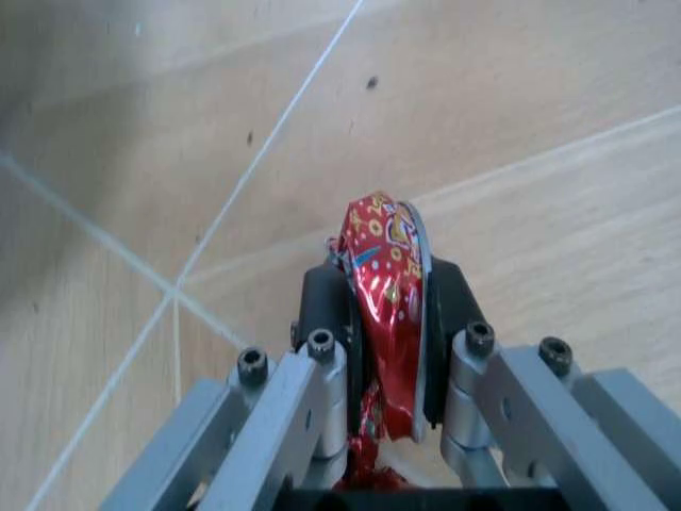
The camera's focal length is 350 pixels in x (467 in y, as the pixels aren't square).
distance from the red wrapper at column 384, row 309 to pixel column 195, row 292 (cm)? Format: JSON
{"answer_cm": 12.6}
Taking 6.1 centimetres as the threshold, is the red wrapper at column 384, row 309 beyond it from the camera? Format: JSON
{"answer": true}
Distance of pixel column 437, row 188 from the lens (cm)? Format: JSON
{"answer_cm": 19.9}
